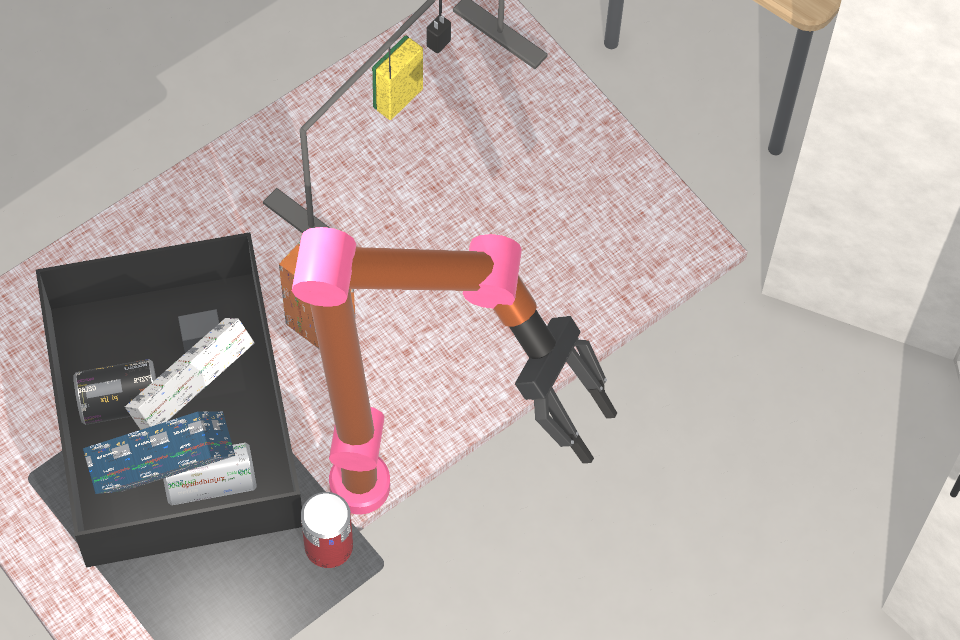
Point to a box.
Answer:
(190, 374)

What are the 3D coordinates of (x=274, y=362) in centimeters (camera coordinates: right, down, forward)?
(-27.9, 5.8, 338.4)

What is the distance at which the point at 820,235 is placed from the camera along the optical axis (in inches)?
168.35

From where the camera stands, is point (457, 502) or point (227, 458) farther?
point (457, 502)

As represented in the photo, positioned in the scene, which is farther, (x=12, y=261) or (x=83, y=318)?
(x=12, y=261)

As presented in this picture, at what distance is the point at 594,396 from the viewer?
318.0cm

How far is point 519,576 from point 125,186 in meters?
1.05

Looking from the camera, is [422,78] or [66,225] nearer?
[422,78]

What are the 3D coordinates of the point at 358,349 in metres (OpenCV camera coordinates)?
(-0.148, 0.036, 3.024)

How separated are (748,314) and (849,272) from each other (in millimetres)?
244

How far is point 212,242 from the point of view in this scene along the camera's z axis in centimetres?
346.3

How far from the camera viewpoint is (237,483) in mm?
3378

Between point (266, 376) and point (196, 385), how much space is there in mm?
127

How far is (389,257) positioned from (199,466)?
59.4 cm

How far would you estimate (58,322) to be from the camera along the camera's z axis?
3.53 m

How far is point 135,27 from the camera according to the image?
476.0cm

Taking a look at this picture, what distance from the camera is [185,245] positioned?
3.46 m

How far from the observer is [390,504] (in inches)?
135.23
